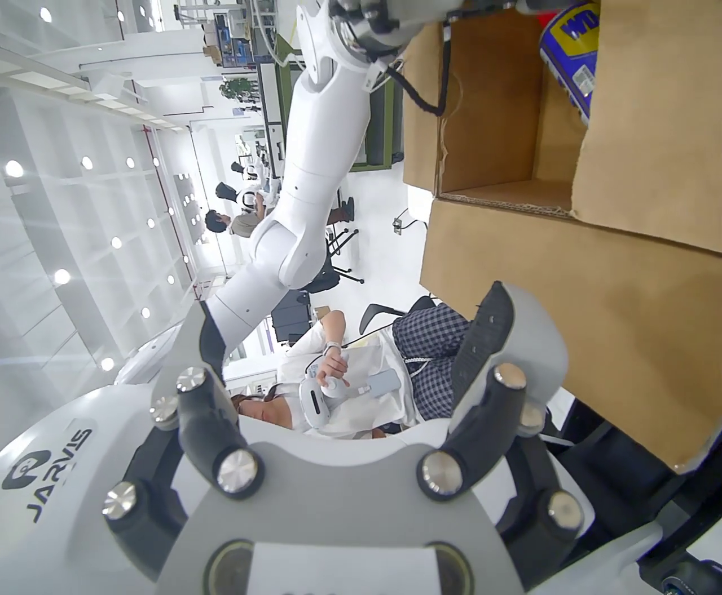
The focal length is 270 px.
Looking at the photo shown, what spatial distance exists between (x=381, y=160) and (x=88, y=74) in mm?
6961

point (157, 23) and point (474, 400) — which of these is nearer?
point (474, 400)

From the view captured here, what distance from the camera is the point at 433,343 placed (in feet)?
2.874

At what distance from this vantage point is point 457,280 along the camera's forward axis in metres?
0.301

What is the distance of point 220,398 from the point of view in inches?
3.13

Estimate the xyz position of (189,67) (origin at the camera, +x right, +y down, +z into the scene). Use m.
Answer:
(-3.176, -4.454, 5.148)

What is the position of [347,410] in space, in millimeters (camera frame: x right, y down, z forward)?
(-5, 438, 958)

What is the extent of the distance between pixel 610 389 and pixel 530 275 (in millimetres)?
94

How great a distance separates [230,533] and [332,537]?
2.0cm

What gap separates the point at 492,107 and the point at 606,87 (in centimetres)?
21.5

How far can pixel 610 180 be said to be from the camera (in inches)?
5.99

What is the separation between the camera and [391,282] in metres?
2.371

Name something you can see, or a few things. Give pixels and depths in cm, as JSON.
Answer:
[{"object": "box", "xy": [563, 282], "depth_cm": 18.6}]

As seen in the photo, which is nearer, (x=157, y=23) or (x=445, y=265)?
(x=445, y=265)

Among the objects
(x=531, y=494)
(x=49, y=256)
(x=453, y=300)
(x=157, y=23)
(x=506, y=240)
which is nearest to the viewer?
(x=531, y=494)

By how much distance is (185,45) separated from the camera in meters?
4.962

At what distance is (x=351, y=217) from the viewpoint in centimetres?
288.1

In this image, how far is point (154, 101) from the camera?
564.3cm
